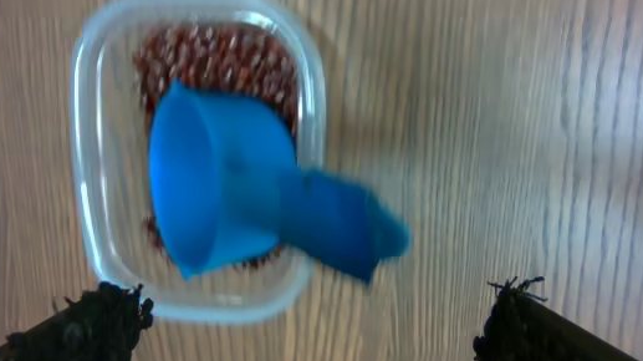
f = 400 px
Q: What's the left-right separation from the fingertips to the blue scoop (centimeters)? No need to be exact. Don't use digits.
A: left: three centimetres
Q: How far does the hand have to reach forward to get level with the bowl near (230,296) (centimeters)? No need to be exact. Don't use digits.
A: nine centimetres
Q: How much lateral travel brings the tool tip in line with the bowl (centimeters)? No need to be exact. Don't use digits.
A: left: five centimetres
